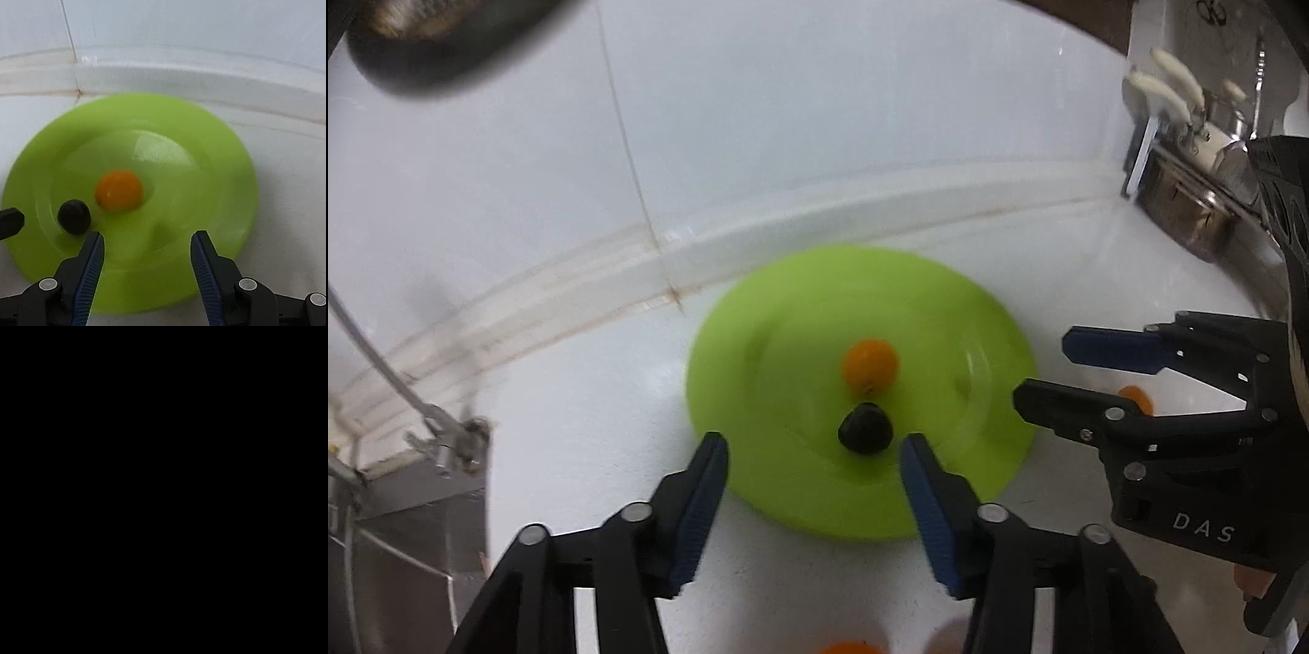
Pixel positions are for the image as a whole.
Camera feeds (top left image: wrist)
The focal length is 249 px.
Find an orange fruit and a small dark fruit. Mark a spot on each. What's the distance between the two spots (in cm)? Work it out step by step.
Orange fruit: pixel (118, 190), depth ≈ 18.7 cm
Small dark fruit: pixel (74, 211), depth ≈ 17.4 cm
Gap across the image ≈ 3.5 cm
Depth gap = 18.7 − 17.4 = 1.3 cm
Total distance = √(gap across the image² + depth gap²) = √(3.5² + 1.3²) = 3.7 cm
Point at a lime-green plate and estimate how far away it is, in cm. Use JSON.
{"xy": [47, 248], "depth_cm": 17.1}
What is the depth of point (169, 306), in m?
0.151
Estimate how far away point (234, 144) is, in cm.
21.0
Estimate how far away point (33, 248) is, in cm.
16.9
